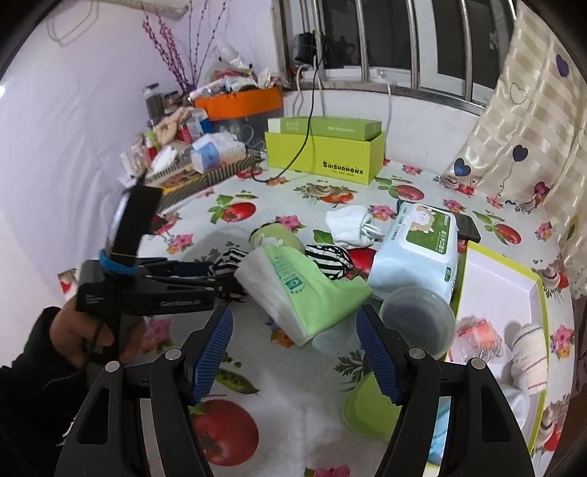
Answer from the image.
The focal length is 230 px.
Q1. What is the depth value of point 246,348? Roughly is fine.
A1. The camera is 8 inches from point 246,348.

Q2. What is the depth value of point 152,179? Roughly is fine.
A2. The camera is 23 inches from point 152,179.

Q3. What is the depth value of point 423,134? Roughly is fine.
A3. The camera is 18 inches from point 423,134.

